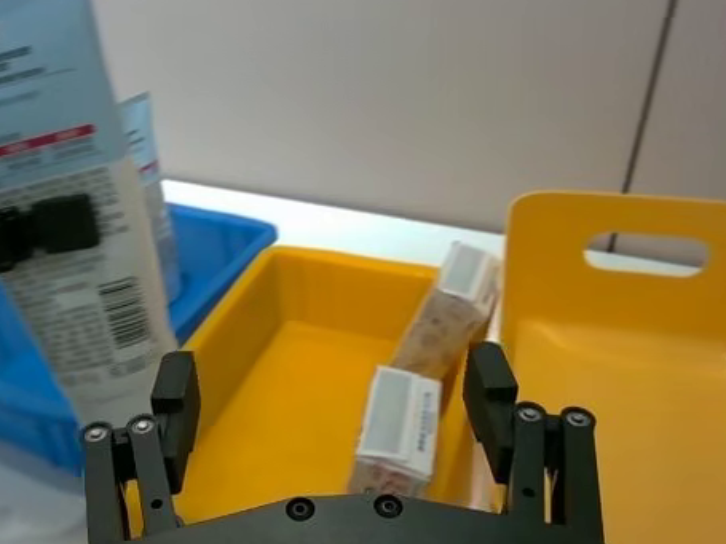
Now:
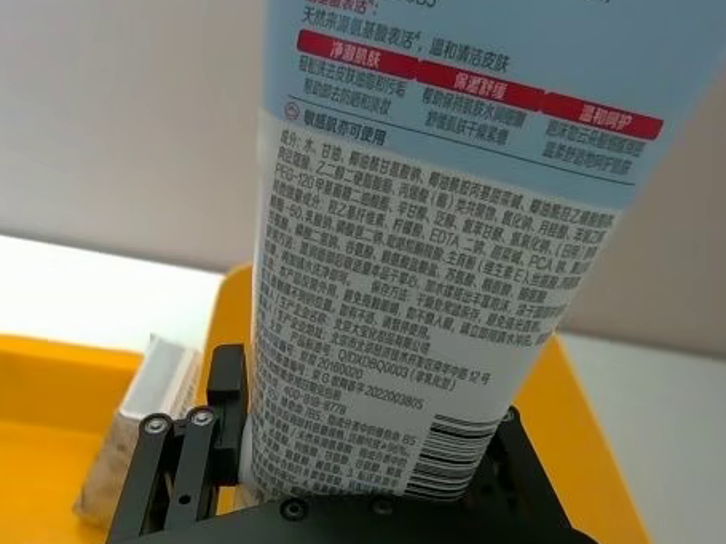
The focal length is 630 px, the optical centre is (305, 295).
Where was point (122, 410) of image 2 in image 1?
[438, 289]
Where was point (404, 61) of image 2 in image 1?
moved
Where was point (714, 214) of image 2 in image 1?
out of view
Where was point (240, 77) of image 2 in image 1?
[518, 38]
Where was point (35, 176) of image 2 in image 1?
[325, 144]
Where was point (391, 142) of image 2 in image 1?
moved
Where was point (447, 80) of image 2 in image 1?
moved
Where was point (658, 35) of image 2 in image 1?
out of view
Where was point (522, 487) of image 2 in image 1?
on the gripper
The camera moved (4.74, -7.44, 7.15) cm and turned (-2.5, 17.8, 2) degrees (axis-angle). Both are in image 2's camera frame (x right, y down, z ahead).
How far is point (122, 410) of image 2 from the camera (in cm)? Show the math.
Same point in image 1: (438, 289)
Lens distortion: small
Corrected for the turn = (438, 289) rotated by (2.5, -17.8, -2) degrees = (239, 260)
Disparity in y = 260 - 410 = -150 px
Pixels from centre = 260 - 295 = -35 px
Depth = (focal length · move down - pixels from centre · move ahead) / disparity = (630 · (-7.44) - (-35) · 7.15) / (-150) = (-4687.2 - (-250.25)) / (-150) = -4436.95 / (-150) = 29.6 cm
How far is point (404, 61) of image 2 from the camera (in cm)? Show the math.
Same point in image 1: it moved, so can't triangulate
Depth by eye ≈ 8.0 cm
